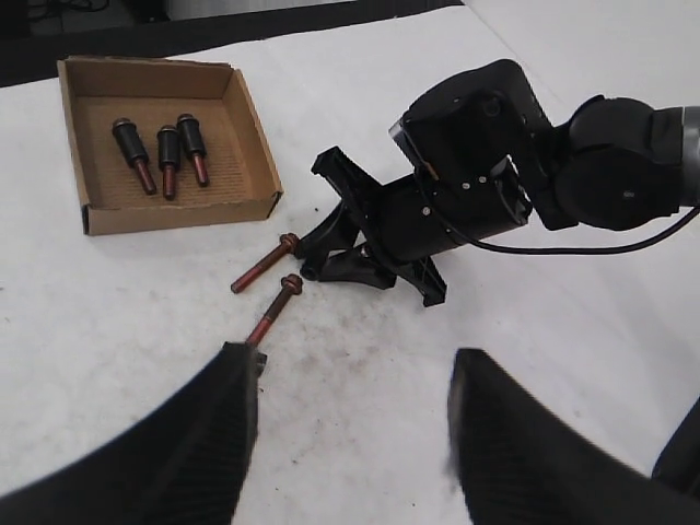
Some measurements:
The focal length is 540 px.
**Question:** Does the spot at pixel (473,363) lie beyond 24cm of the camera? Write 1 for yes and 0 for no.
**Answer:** 0

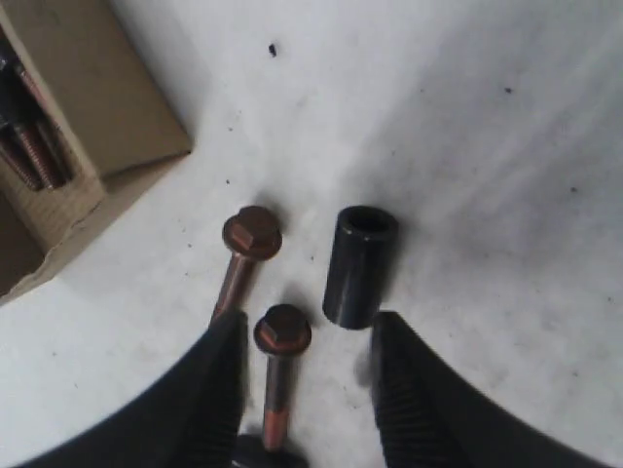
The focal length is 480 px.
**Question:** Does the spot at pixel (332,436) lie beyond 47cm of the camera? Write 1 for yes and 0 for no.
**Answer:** 0

